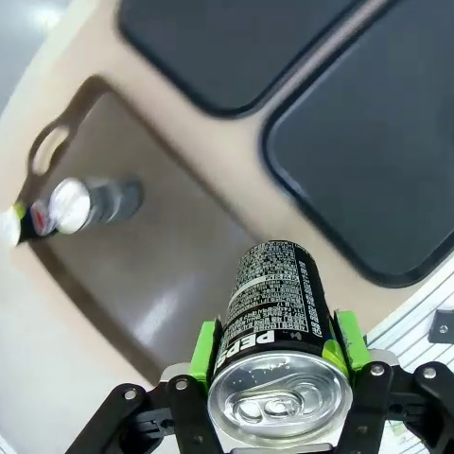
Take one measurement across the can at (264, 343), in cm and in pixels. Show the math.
Actual size ≈ 4.3 cm
Opposite edges: (219, 343), (338, 343)
Size in the image = 338 - 219 = 119 px
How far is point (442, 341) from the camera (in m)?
0.523
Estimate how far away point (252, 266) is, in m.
0.172
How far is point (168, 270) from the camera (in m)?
0.444
